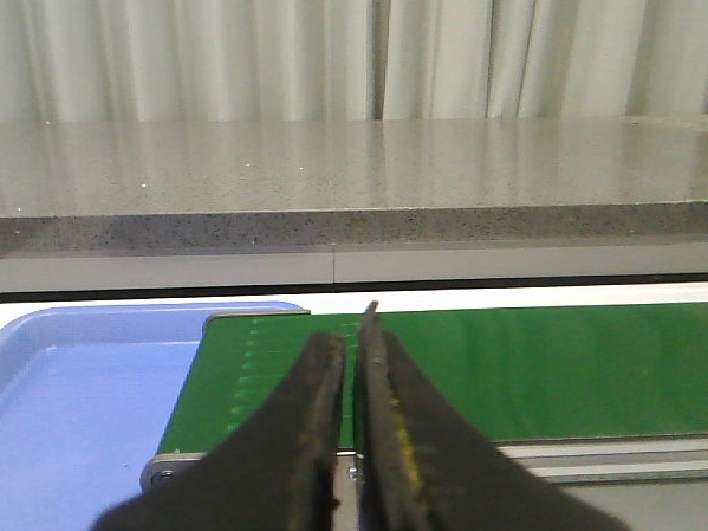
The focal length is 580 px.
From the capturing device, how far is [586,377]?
361mm

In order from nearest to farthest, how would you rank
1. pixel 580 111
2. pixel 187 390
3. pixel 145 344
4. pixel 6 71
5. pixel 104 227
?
pixel 187 390 → pixel 145 344 → pixel 104 227 → pixel 6 71 → pixel 580 111

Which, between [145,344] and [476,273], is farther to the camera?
[476,273]

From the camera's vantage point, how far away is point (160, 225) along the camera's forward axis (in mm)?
593

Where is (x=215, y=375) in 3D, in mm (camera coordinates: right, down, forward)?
(-87, 69, 370)

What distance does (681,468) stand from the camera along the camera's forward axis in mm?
316

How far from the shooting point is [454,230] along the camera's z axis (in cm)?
61.3

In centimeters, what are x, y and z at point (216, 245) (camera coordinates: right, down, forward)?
(-14.3, -2.1, 60.6)

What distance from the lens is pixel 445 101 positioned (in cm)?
119.1

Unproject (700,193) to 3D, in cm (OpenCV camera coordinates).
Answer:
(37.7, -7.9, 63.3)

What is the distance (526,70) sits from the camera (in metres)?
1.172

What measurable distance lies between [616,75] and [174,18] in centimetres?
90.1

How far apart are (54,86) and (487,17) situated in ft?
2.811

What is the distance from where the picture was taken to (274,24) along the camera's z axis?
1121 millimetres

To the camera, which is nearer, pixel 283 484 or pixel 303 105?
pixel 283 484

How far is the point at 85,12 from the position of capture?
1.090 metres

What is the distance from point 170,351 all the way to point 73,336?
0.294 ft

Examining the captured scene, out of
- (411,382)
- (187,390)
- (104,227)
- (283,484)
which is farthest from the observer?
(104,227)

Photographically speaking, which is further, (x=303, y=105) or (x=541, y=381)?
(x=303, y=105)

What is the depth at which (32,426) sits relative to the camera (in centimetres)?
43.2

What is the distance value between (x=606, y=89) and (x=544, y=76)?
0.456ft

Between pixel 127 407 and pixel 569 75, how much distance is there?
1118 mm

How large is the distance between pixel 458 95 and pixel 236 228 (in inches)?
29.24
